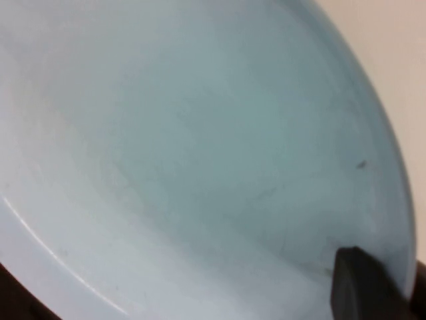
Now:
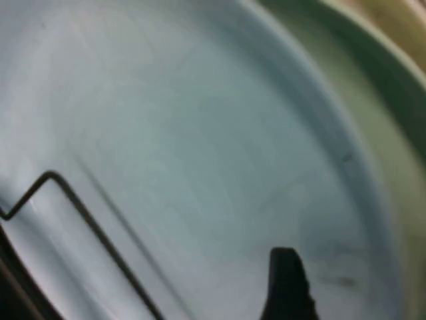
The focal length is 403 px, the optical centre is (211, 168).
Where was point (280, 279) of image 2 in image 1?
on the gripper
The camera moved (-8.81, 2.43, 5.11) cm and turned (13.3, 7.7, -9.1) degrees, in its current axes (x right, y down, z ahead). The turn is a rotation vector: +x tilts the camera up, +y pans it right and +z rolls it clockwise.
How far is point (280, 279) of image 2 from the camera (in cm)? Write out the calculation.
In image 1: it moves with the camera, so can't triangulate
Depth: about 9.5 cm
